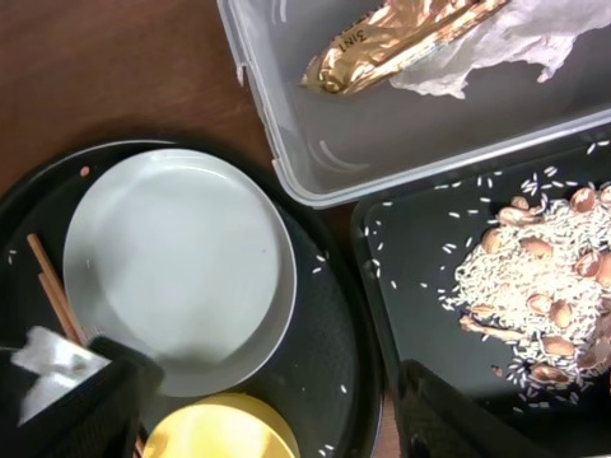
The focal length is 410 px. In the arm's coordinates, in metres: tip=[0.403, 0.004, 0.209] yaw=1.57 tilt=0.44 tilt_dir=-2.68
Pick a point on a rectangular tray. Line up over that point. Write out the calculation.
Rectangular tray: at (365, 141)
Going straight down, the gripper lands at: (326, 265)
Offset right in the picture ~ 0.027 m
Offset up in the picture ~ 0.088 m
Picture right, in the arm's axes = (cos(yaw), sin(yaw)) = (cos(1.57), sin(1.57)) = (0.001, 1.000)
Picture up, in the arm's axes = (-sin(yaw), cos(yaw)) = (-1.000, 0.001)
Move = offset right * picture right + offset up * picture up = 0.027 * (0.001, 1.000) + 0.088 * (-1.000, 0.001) = (-0.088, 0.027) m
Target = tip + move = (0.403, 0.004) + (-0.088, 0.027) = (0.315, 0.031) m
Distance to move = sqrt((-0.088)**2 + 0.027**2) = 0.092 m
Lined up already (within 0.02 m)? 0.092 >= 0.02, so no
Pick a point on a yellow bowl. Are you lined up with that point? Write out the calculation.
Yellow bowl: at (227, 426)
Going straight down, the gripper lands at: (326, 265)
Offset right in the picture ~ -0.076 m
Offset up in the picture ~ -0.130 m
Picture right, in the arm's axes = (cos(yaw), sin(yaw)) = (cos(1.57), sin(1.57)) = (0.001, 1.000)
Picture up, in the arm's axes = (-sin(yaw), cos(yaw)) = (-1.000, 0.001)
Move = offset right * picture right + offset up * picture up = -0.076 * (0.001, 1.000) + (-0.130) * (-1.000, 0.001) = (0.130, -0.076) m
Target = tip + move = (0.403, 0.004) + (0.130, -0.076) = (0.533, -0.072) m
Distance to move = sqrt(0.130**2 + (-0.076)**2) = 0.151 m
Lined up (within 0.02 m)? 0.151 >= 0.02, so no
